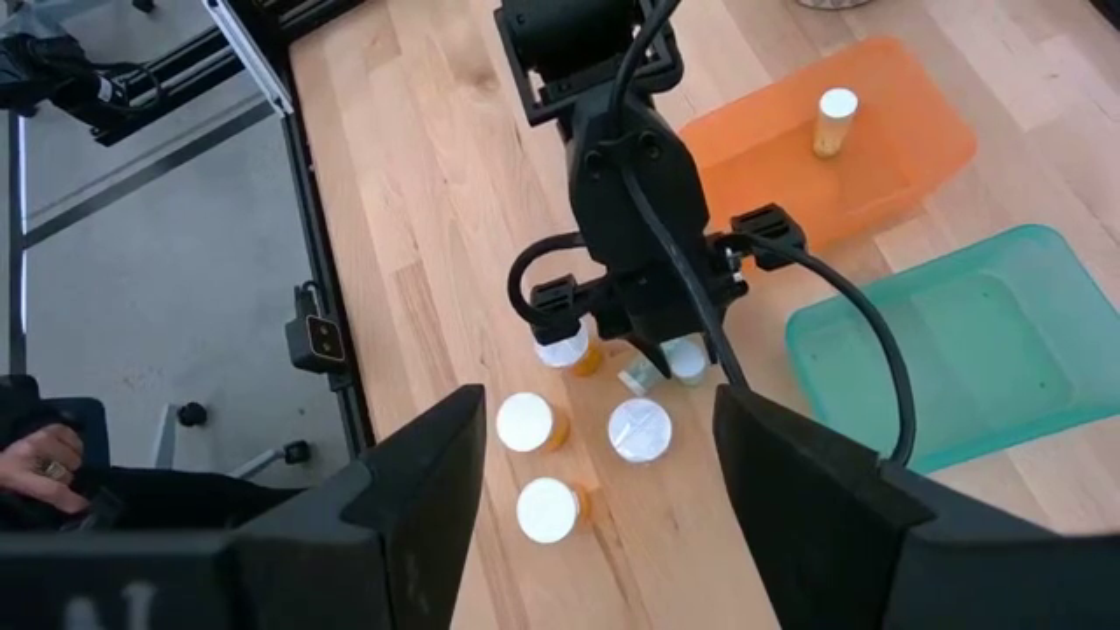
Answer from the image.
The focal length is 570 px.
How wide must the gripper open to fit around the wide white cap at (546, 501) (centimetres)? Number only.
5
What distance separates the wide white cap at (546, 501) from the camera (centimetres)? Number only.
41
